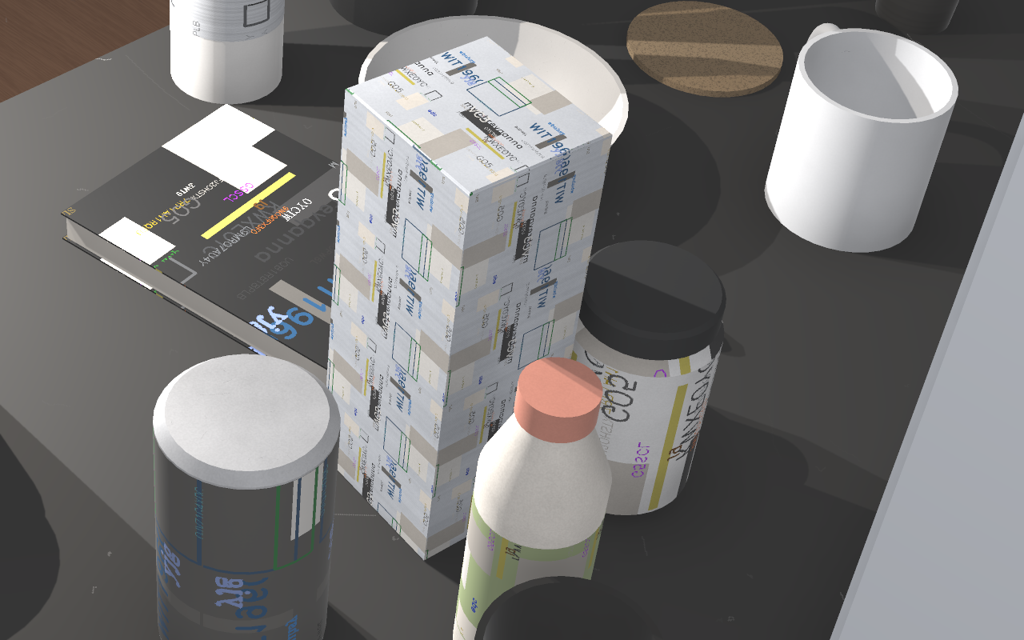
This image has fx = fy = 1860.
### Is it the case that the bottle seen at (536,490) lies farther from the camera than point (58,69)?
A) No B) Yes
A

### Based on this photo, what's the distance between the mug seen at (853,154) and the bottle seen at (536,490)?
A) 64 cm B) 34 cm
B

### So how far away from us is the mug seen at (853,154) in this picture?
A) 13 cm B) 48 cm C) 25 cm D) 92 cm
D

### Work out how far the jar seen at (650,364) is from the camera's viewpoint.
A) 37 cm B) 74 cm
B

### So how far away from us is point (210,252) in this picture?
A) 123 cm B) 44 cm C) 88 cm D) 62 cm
C

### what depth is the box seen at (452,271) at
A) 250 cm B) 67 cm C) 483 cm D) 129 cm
B

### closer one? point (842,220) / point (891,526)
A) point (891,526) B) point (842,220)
A

